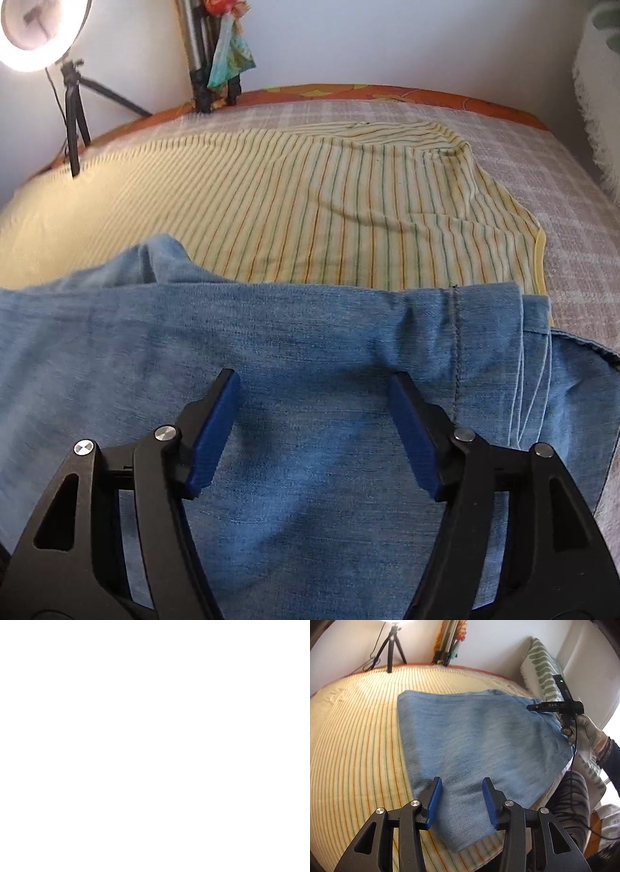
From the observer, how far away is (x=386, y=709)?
0.622ft

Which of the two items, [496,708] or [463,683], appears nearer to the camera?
[496,708]

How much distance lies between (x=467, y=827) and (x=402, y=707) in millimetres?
199

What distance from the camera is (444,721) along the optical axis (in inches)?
7.36

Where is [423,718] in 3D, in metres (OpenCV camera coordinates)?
(-0.063, -0.041, 0.174)

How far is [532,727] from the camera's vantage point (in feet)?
0.782

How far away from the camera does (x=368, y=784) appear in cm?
10.6

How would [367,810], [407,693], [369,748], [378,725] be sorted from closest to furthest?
[367,810] → [369,748] → [378,725] → [407,693]

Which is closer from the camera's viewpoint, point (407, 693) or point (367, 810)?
point (367, 810)

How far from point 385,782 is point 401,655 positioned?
53.0 cm

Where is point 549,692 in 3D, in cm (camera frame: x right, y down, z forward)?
(52.2, -33.5, 55.3)

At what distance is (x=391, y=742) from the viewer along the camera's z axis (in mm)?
154

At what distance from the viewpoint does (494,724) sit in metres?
0.212

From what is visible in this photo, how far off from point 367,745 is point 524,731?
0.919 ft

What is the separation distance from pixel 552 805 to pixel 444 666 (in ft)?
2.013

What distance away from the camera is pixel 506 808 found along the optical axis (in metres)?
0.071

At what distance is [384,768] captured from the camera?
0.126 meters

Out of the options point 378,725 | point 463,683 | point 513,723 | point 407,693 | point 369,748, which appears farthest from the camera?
point 463,683

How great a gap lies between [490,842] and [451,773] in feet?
0.343

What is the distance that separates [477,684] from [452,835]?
1.428ft

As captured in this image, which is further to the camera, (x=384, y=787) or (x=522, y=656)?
(x=522, y=656)

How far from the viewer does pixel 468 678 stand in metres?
0.411

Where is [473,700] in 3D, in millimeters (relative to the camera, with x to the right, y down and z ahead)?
(17, -96, 241)
